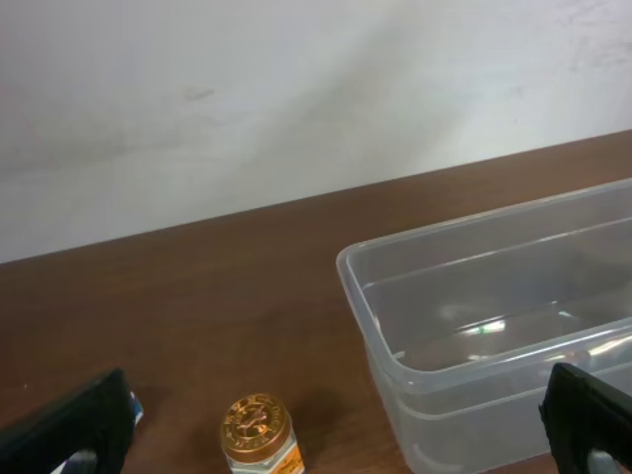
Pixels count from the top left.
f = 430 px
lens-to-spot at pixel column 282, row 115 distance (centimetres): 58.3
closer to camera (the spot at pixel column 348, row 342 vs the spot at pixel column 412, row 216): spot at pixel column 348, row 342
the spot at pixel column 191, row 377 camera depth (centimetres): 35.4
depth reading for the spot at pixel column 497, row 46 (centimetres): 58.4
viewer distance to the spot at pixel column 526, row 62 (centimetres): 60.0
